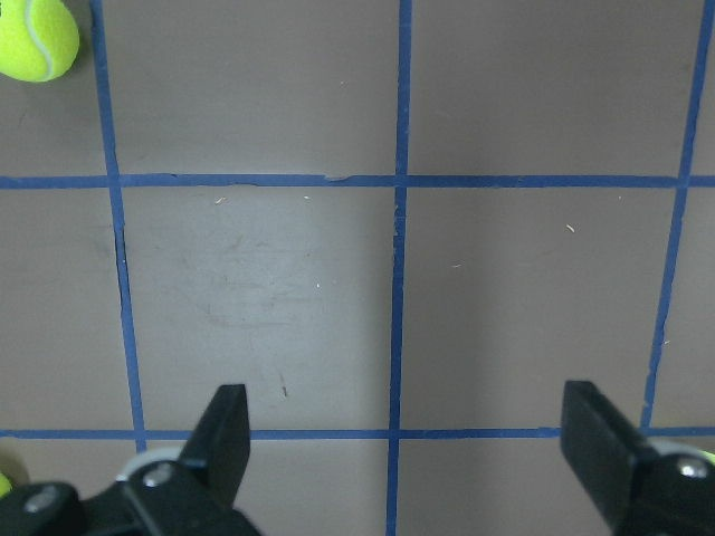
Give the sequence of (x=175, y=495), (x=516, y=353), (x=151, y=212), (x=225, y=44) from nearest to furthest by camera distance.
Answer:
(x=175, y=495)
(x=225, y=44)
(x=151, y=212)
(x=516, y=353)

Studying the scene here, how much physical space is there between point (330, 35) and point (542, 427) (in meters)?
0.40

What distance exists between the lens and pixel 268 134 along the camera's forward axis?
428mm

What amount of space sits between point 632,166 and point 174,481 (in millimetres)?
446

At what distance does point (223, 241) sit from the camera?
1.473 feet

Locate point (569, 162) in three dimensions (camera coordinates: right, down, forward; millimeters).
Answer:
(169, -87, 437)

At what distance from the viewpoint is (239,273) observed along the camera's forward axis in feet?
1.50

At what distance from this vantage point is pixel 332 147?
0.43 m

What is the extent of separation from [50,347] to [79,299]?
56 mm

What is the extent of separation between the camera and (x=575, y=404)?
13.4 centimetres

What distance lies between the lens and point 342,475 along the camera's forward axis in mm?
507

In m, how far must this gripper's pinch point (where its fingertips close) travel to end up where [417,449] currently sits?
0.37

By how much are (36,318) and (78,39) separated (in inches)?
9.51

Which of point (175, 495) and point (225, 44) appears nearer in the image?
point (175, 495)

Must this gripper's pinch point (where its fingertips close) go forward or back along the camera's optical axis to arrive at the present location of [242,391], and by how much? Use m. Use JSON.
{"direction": "back", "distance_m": 0.020}

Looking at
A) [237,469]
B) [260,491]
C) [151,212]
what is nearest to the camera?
[237,469]

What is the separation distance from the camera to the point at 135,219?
44.3cm

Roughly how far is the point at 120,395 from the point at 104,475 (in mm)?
88

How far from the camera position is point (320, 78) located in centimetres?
41.8

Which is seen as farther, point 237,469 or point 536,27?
point 536,27

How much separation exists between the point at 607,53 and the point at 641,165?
0.10m

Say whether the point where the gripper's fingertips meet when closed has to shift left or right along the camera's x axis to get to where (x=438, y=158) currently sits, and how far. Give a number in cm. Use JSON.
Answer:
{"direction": "right", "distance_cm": 4.8}

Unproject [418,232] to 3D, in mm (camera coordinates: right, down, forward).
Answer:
(44, -29, 450)

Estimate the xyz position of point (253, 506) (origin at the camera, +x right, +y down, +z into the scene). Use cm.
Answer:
(-11.2, 23.7, 51.4)

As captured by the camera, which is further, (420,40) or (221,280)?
(221,280)

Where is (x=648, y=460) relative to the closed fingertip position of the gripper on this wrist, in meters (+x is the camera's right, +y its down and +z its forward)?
(0.046, 0.001, -0.053)

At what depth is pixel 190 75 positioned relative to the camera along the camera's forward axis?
41.5 centimetres
